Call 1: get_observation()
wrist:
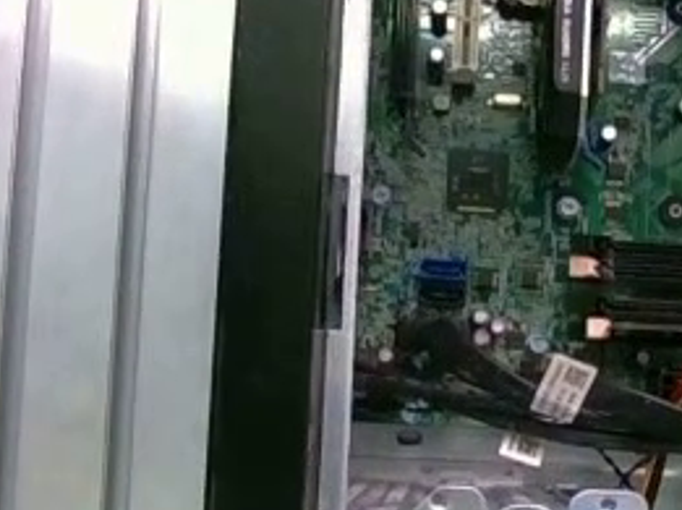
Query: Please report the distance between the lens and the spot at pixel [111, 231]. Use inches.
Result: ~15.6 in.
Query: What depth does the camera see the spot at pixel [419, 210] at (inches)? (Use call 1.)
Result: ~14.5 in.
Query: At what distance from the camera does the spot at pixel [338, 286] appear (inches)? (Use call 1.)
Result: ~8.5 in.
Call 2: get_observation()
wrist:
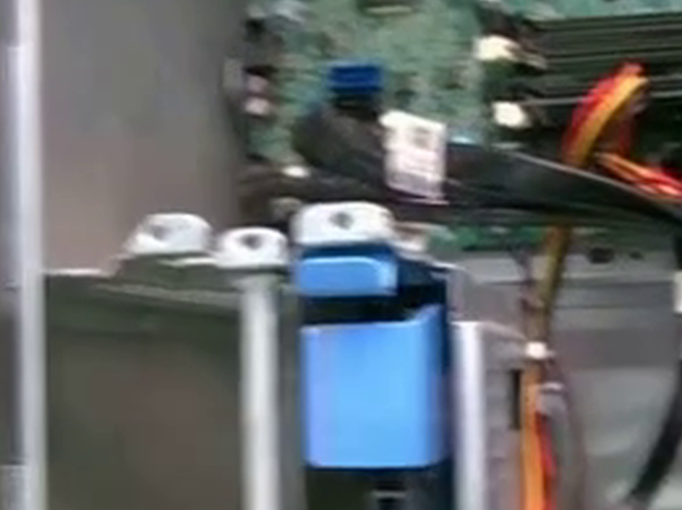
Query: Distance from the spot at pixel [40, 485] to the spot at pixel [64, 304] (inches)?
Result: ~1.9 in.
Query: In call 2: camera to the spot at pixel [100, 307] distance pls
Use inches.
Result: ~10.3 in.
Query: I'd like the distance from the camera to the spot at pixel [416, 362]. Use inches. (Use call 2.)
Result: ~7.4 in.
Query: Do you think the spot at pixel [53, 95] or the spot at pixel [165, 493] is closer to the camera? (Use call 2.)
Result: The spot at pixel [53, 95].
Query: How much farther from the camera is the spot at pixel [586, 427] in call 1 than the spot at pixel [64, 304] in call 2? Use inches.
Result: 2.2 in.
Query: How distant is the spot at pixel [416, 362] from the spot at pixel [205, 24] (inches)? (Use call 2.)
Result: ~6.9 in.
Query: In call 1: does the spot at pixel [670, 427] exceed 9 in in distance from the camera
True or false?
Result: True.
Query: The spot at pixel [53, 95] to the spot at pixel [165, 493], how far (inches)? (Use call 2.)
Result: ~4.3 in.
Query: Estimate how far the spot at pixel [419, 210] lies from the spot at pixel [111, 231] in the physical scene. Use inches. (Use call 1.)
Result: ~4.4 in.
